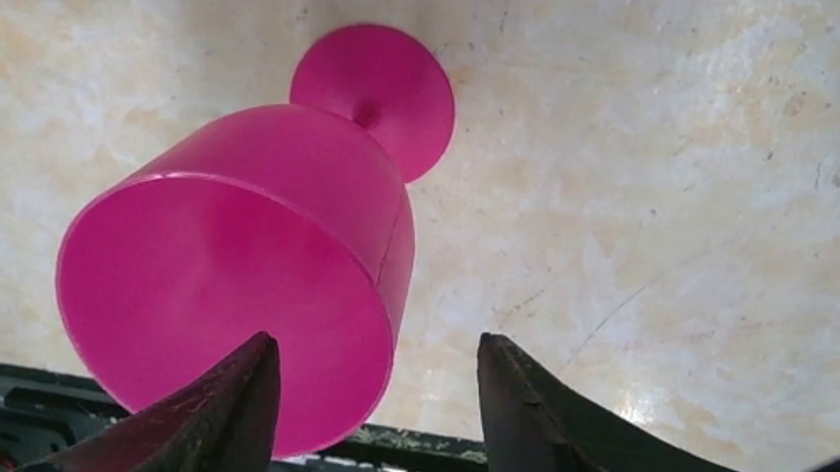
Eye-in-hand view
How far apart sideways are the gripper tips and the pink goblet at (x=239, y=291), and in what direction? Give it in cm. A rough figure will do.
Left 5 cm
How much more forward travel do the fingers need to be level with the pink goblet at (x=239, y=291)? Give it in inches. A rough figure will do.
2 in
